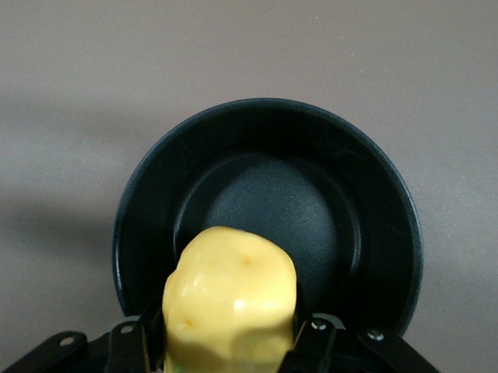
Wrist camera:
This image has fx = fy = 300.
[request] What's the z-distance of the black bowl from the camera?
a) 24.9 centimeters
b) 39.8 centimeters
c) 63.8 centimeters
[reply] a
